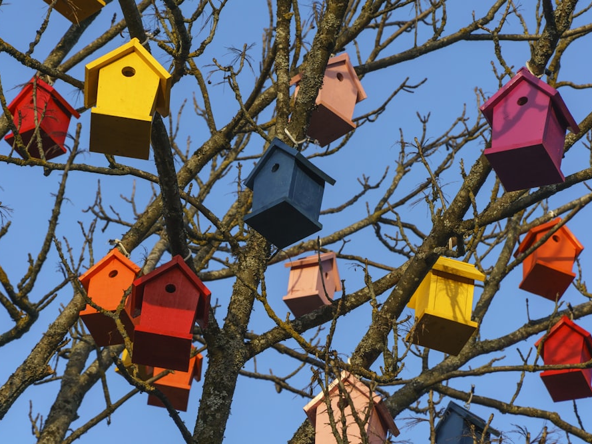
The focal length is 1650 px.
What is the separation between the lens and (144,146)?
24.8 feet

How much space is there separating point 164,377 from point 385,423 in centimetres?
240

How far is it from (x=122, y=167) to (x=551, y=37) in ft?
7.52

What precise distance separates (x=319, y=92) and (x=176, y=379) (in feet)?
7.45

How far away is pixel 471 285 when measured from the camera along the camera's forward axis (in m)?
8.92

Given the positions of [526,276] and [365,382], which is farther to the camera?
[526,276]

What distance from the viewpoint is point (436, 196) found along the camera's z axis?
9853 millimetres

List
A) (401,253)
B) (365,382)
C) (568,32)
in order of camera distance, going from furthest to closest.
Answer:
(401,253)
(568,32)
(365,382)

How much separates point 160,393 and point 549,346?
4.64 metres

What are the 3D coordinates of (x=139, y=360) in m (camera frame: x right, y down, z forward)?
(-0.75, 0.66, 7.94)

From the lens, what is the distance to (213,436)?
7878 mm

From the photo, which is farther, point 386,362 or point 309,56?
point 309,56

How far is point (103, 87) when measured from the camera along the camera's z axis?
7.70 m

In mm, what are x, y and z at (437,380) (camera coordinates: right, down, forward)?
(760, 849, 8860)

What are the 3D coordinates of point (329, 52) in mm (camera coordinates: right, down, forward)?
(198, -984, 9625)

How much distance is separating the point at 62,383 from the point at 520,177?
168 inches

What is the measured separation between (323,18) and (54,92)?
5.68 feet

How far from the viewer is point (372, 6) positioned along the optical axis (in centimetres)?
1153

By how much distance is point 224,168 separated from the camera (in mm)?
13898

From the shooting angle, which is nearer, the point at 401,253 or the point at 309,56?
the point at 309,56

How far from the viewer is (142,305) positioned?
7745mm

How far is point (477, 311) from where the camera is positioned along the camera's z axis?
12.4m

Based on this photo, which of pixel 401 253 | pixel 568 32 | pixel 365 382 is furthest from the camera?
pixel 401 253
